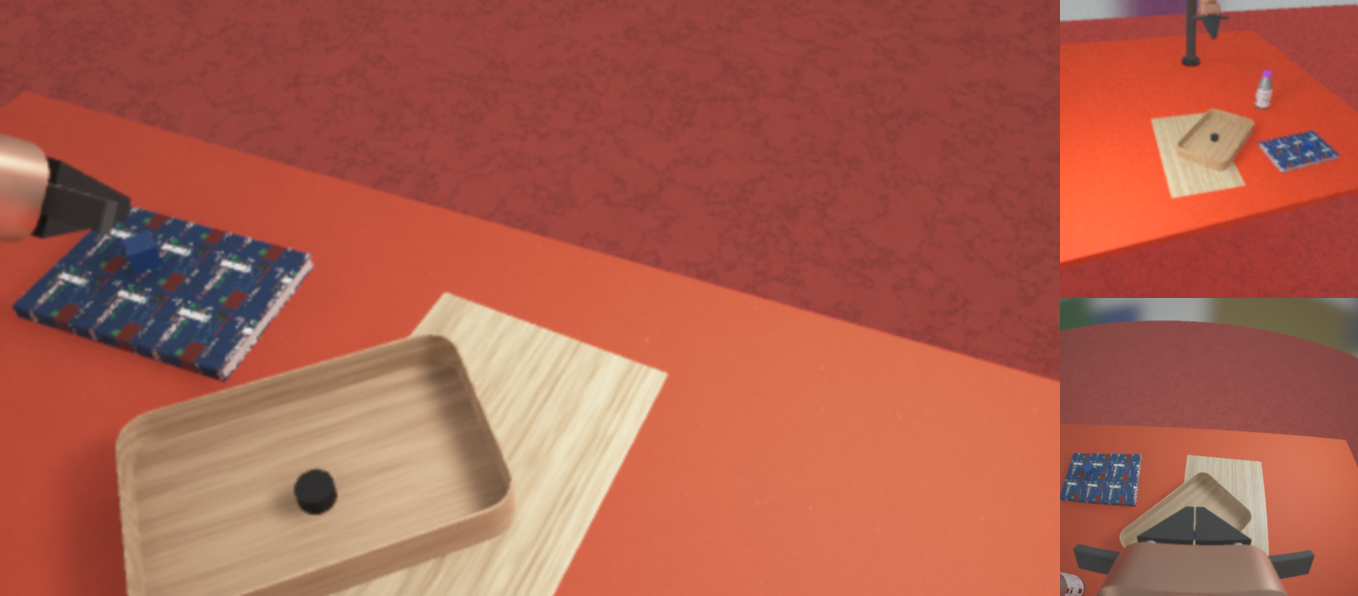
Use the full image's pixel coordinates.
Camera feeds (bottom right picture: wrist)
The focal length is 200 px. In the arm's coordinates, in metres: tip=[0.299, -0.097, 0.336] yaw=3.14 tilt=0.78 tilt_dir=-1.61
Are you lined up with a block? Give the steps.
Block: pixel (1089, 469)
Going straight down, the gripper lands at: (1187, 560)
Error right in the picture ≈ -0.261 m
Error up in the picture ≈ 0.189 m
Picture right, in the arm's axes = (cos(yaw), sin(yaw)) = (cos(3.14), sin(3.14)) = (-1.000, 0.002)
Picture up, in the arm's axes = (-sin(yaw), cos(yaw)) = (-0.002, -1.000)
Move = error right * picture right + error up * picture up = -0.261 * (-1.000, 0.002) + 0.189 * (-0.002, -1.000) = (0.261, -0.190) m
Goal = tip + move = (0.299, -0.097) + (0.261, -0.190) = (0.560, -0.287) m
Distance to move = sqrt(0.261^2 + (-0.190)^2) = 0.323 m
Lined up (within 0.02 m)? 0.323 >= 0.02, so no
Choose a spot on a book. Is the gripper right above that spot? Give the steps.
Book: pixel (1105, 482)
Going straight down, the gripper lands at: (1187, 560)
Error right in the picture ≈ -0.217 m
Error up in the picture ≈ 0.169 m
Picture right, in the arm's axes = (cos(yaw), sin(yaw)) = (cos(3.14), sin(3.14)) = (-1.000, 0.002)
Picture up, in the arm's axes = (-sin(yaw), cos(yaw)) = (-0.002, -1.000)
Move = error right * picture right + error up * picture up = -0.217 * (-1.000, 0.002) + 0.169 * (-0.002, -1.000) = (0.217, -0.169) m
Goal = tip + move = (0.299, -0.097) + (0.217, -0.169) = (0.516, -0.266) m
Distance to move = sqrt(0.217^2 + (-0.169)^2) = 0.275 m
Lined up (within 0.02 m)? 0.275 >= 0.02, so no
